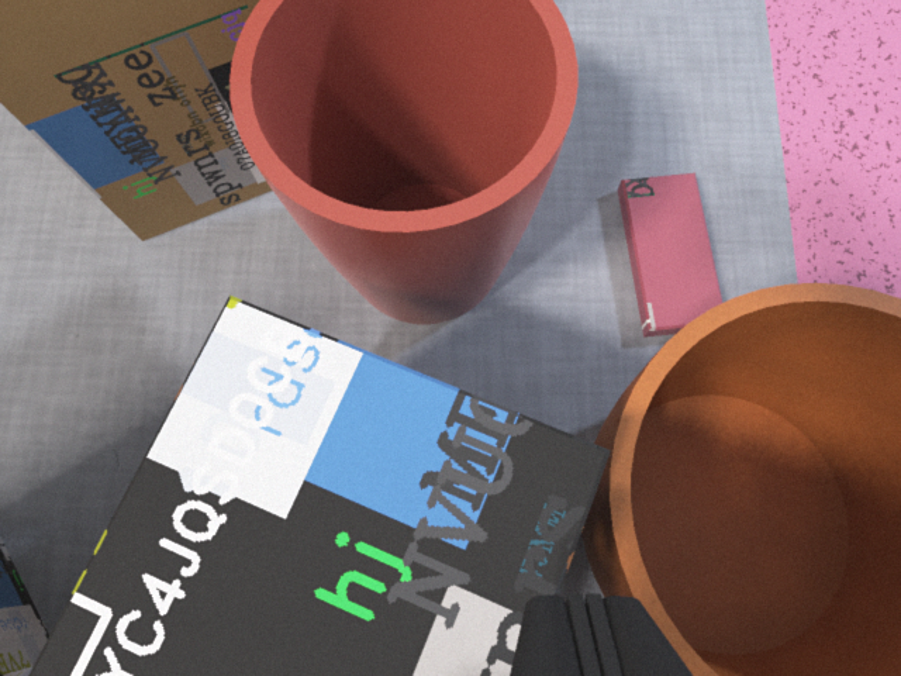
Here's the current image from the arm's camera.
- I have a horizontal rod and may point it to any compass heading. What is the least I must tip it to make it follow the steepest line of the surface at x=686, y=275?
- 0°.
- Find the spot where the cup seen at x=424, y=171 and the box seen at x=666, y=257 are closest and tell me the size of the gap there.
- 4.0 centimeters.
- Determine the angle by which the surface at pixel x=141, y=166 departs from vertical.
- 0°.
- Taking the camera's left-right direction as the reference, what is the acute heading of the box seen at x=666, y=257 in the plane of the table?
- 84°.
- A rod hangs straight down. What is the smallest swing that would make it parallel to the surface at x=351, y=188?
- 8°.
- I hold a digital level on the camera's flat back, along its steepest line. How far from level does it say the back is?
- 16°.
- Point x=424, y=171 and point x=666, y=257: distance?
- 8.2 centimeters.
